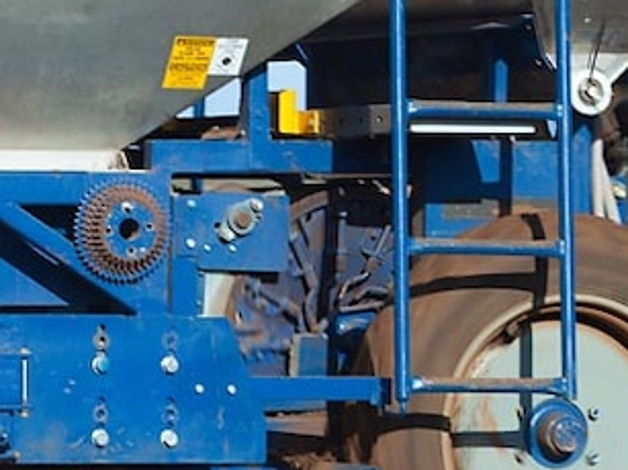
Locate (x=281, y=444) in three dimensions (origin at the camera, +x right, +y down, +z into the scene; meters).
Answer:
(-0.10, 0.61, 13.79)

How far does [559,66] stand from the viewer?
13236 millimetres

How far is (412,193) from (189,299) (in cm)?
118

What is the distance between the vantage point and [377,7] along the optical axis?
1401cm

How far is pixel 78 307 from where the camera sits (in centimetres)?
1335

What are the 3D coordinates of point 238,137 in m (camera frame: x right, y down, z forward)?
(-0.22, -0.29, 14.10)

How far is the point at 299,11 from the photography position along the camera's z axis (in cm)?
1337

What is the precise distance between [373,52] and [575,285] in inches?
75.8

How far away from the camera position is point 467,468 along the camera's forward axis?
13.3 meters

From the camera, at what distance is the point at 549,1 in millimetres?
13577

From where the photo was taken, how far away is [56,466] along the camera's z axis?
45.4ft

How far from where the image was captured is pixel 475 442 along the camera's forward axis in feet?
43.7

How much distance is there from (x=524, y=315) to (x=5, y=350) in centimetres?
153

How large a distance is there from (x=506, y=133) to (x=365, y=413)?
1.19 meters

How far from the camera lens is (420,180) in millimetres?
14275

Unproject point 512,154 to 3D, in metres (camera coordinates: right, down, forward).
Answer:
(0.58, -0.24, 13.99)

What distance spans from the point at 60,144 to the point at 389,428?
1.24 metres

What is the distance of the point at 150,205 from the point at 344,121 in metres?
1.05
